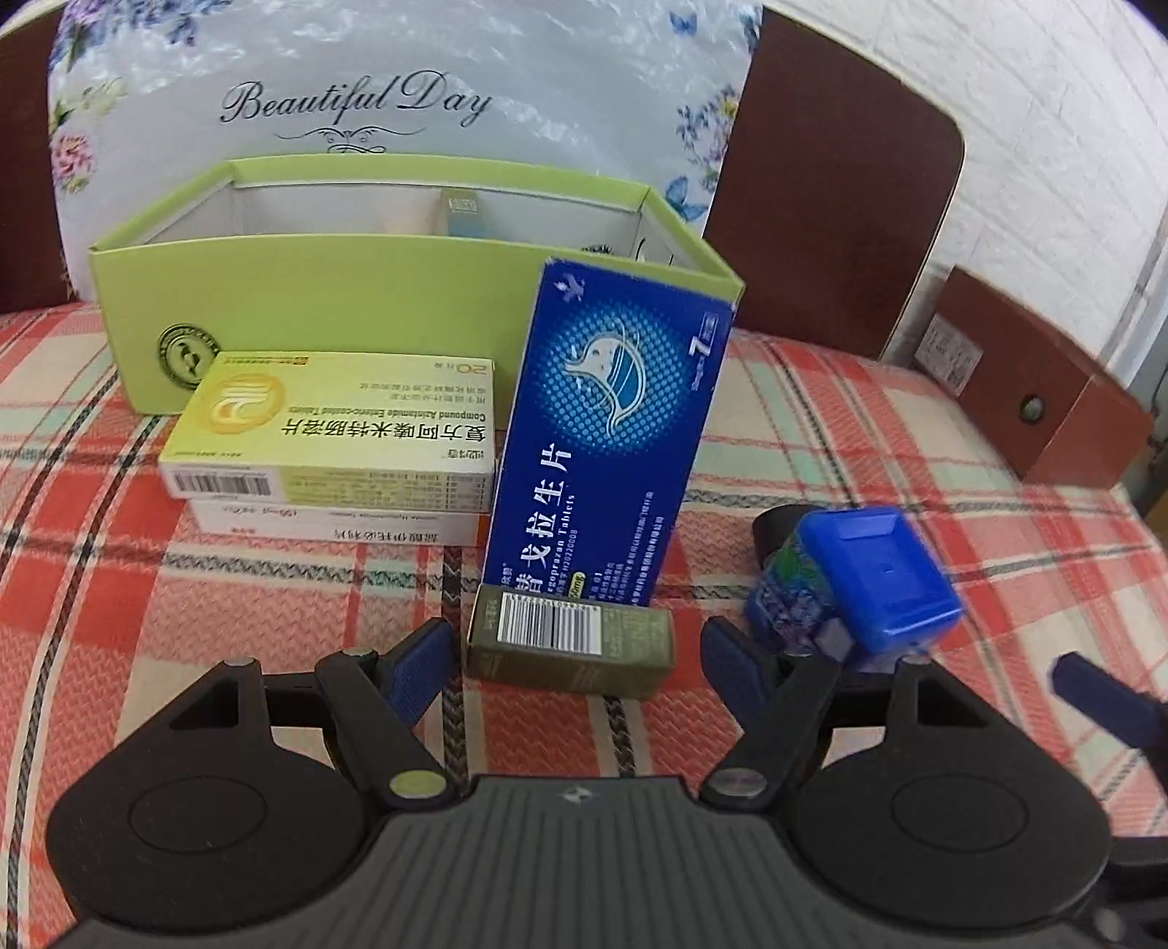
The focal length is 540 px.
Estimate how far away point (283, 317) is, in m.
0.18
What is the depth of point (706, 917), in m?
0.04
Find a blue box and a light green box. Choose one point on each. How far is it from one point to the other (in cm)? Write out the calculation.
Blue box: at (622, 357), depth: about 14.8 cm
Light green box: at (282, 252), depth: about 16.4 cm
Difference across the image: about 13.1 cm
Depth difference = 16.4 - 14.8 = 1.6 cm
Total distance = sqrt(difference across the image^2 + depth difference^2) = sqrt(13.1^2 + 1.6^2) = 13.2 cm
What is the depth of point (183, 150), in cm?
22.7
